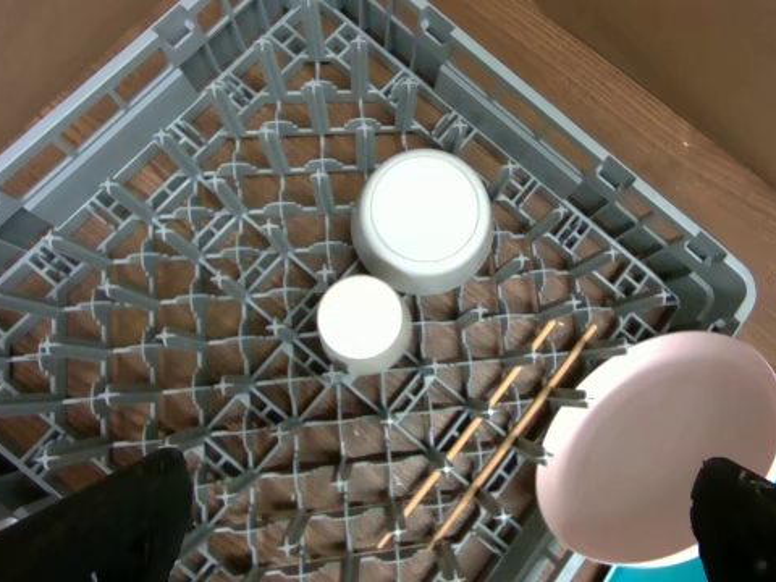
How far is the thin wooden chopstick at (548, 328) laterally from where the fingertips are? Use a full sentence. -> For the fingers to line up with the thin wooden chopstick at (548, 328), the hand should shift 94 mm right.
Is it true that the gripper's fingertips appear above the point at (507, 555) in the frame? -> Yes.
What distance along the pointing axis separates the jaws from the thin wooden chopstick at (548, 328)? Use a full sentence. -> The thin wooden chopstick at (548, 328) lies ahead of the gripper tips, along the gripper axis, by 339 mm.
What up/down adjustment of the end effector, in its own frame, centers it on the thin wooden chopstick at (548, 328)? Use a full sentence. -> The TCP, moving up or down in the end effector's frame to center on the thin wooden chopstick at (548, 328), needs to go 165 mm down.
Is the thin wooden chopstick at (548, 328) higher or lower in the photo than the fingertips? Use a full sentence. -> In the photo, the thin wooden chopstick at (548, 328) appears higher than the fingertips.
